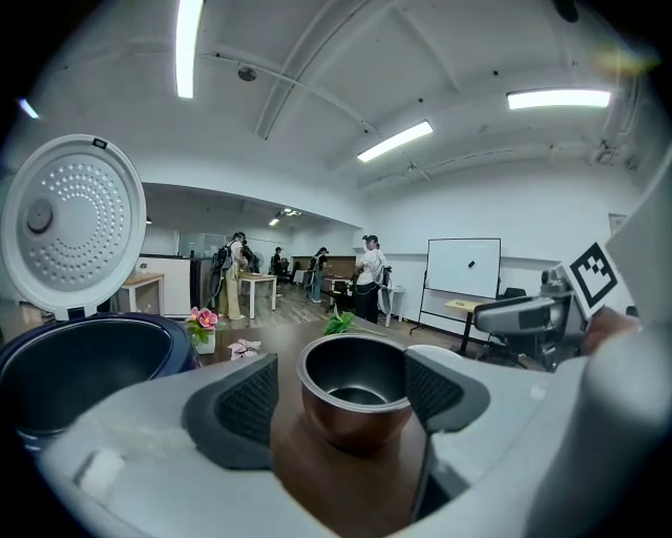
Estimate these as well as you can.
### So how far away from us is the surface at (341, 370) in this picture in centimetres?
around 35cm

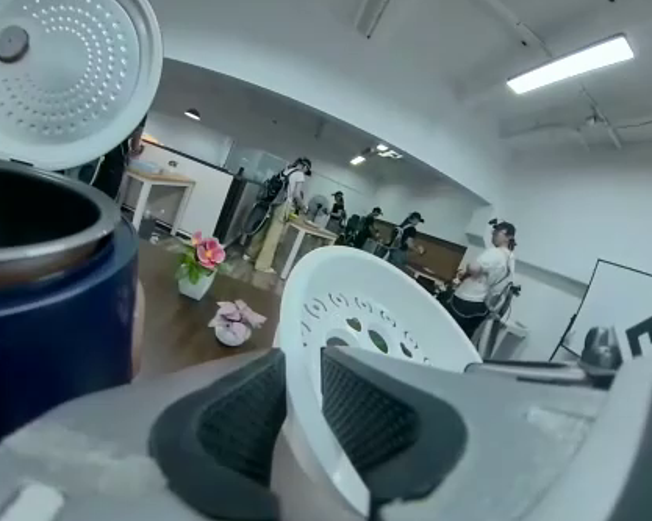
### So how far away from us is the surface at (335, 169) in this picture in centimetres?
around 518cm

